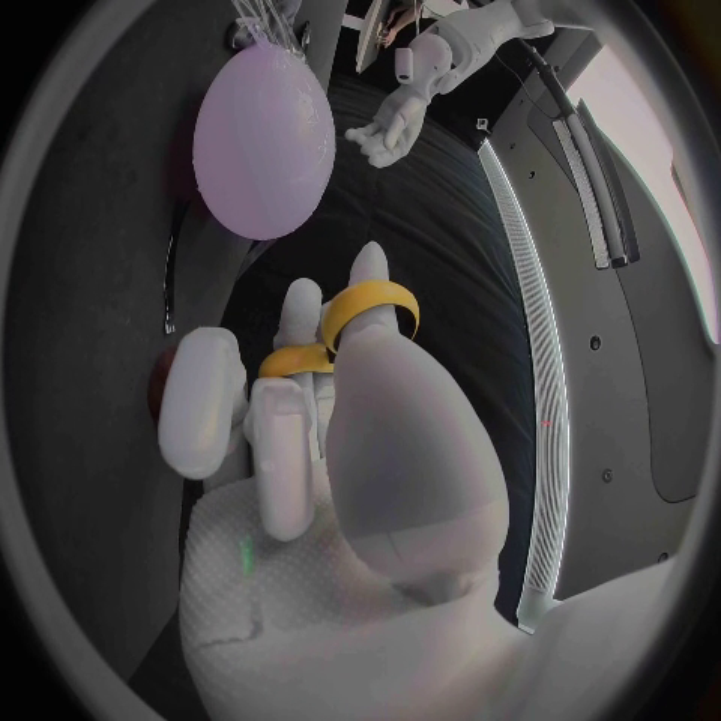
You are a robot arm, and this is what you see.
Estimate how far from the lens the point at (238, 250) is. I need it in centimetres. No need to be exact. That's 33 cm.
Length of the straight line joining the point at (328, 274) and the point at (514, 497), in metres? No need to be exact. Approximately 1.44 m.
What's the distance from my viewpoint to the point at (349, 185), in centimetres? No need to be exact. That's 93 cm.
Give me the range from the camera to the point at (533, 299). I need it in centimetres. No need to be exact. About 118 cm from the camera.
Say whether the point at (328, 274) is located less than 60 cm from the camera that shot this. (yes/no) No.
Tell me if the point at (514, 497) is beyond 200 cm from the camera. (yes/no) No.
